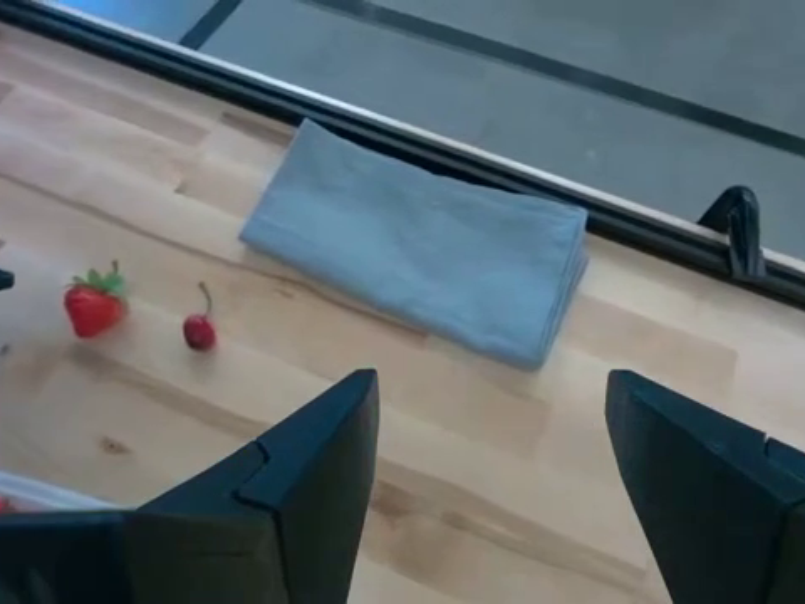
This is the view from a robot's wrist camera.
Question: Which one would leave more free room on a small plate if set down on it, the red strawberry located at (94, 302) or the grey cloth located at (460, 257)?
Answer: The red strawberry.

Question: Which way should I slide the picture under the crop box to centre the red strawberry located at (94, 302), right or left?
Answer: Right.

